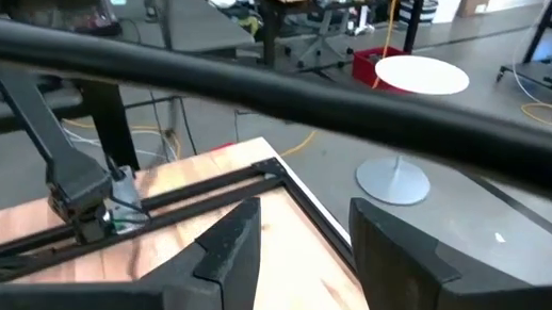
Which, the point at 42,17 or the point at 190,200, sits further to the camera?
the point at 190,200

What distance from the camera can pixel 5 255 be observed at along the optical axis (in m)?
0.568

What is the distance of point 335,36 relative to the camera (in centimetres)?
376.9

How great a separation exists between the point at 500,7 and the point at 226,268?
5925 millimetres

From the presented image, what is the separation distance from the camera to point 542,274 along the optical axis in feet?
4.801

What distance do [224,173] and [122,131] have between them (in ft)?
1.047

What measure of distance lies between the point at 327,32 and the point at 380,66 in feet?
5.853

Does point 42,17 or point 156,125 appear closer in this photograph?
point 42,17

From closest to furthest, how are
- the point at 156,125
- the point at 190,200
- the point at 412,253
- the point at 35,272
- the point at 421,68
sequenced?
the point at 412,253 → the point at 35,272 → the point at 190,200 → the point at 421,68 → the point at 156,125

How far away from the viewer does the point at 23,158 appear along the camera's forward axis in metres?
2.077

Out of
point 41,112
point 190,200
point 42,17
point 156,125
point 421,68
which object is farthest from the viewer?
point 156,125

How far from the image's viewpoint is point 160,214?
651mm

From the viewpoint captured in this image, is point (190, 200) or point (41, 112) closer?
point (41, 112)

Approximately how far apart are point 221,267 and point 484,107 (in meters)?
3.124

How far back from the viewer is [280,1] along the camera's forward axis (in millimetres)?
2006

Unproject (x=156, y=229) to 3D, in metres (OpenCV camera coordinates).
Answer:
(-0.221, 0.138, 0.634)

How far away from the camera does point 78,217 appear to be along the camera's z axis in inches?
21.67

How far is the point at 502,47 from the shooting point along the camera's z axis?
3697mm

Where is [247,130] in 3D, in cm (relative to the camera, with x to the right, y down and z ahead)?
(-19.5, -17.0, 238.6)

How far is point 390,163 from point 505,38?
3039 mm

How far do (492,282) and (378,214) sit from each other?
0.111 feet

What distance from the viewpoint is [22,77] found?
1.570 feet

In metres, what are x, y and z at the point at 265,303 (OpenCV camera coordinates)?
(-0.015, 0.225, 0.521)
